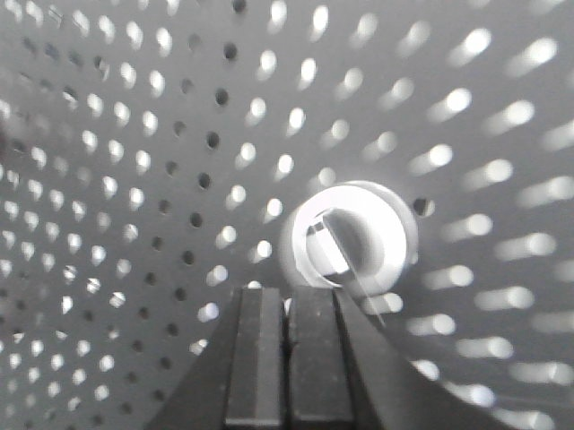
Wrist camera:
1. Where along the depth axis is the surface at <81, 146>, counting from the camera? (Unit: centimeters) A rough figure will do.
19 cm or so.
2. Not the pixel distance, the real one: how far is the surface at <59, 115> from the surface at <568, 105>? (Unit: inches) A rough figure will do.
~7 in
